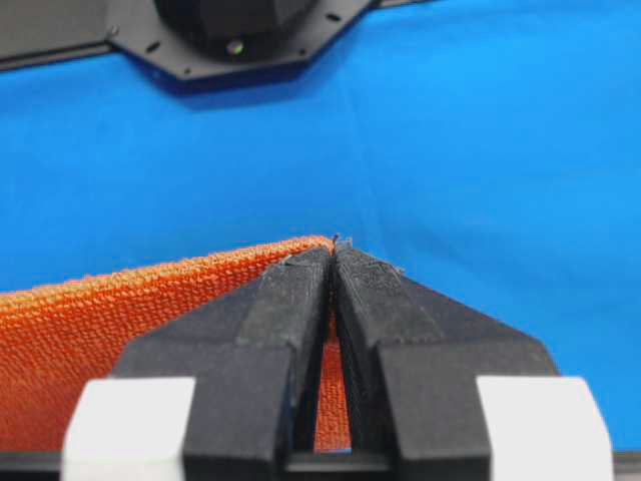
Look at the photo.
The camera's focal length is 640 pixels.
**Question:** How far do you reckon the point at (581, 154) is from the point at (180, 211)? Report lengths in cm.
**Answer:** 23.5

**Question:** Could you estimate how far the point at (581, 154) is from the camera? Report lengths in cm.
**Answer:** 36.6

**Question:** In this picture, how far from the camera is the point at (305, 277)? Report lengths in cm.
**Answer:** 11.7

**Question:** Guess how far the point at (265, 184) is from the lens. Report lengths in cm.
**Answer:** 37.9

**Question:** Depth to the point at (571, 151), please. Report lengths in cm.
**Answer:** 36.8

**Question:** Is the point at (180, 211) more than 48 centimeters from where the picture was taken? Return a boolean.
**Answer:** False

